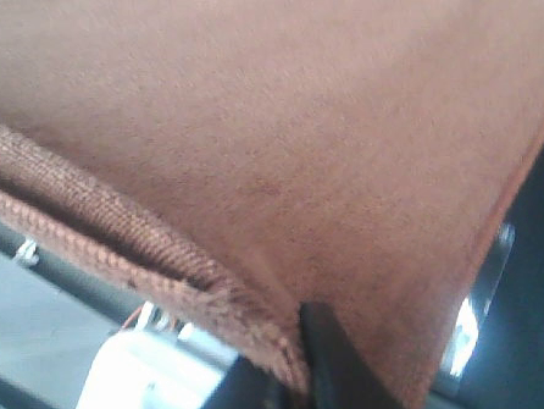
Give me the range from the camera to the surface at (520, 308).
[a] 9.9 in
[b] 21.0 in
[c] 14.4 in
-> c
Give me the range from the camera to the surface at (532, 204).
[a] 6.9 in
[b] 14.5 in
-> b
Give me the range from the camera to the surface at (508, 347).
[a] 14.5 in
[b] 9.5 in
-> a
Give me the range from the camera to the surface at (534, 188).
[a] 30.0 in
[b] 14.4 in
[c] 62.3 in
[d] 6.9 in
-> b
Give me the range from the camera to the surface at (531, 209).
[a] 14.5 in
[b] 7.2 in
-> a
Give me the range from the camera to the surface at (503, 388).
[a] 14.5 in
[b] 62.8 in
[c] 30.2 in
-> a
